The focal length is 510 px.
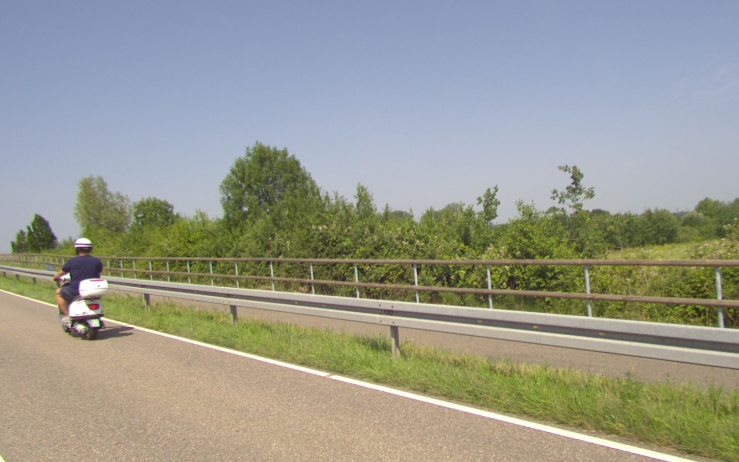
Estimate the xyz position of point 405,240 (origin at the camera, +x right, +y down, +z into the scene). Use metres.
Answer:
(0.93, 0.24, 13.16)

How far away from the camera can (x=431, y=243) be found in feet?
42.7

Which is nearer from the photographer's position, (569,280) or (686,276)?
(686,276)

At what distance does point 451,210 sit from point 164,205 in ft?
85.7

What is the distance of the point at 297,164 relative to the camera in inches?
901

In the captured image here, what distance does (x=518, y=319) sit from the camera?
30.4 ft

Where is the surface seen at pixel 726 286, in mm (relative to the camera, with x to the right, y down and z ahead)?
(5617, 852, 7641)

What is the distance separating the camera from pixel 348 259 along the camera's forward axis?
1290 centimetres

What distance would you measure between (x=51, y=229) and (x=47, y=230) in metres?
1.12

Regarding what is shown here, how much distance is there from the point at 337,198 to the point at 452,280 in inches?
268

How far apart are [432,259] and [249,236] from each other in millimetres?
10191

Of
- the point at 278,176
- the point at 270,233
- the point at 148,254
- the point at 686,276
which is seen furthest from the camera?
the point at 148,254

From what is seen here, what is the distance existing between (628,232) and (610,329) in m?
3.52

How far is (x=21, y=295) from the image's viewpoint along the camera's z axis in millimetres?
18612

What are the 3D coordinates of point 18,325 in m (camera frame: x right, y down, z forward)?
(-7.20, 1.89, 10.98)

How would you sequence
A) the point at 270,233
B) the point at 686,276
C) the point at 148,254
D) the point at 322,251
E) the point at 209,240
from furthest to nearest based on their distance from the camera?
the point at 148,254
the point at 209,240
the point at 270,233
the point at 322,251
the point at 686,276

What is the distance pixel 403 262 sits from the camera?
1140cm

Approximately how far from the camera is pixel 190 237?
22.8 m

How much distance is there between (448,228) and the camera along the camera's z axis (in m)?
12.9

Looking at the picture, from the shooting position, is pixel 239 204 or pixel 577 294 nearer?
pixel 577 294

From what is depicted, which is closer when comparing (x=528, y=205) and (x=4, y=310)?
(x=528, y=205)

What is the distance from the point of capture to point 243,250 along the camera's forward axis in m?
19.0

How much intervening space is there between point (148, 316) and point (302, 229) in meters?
6.03
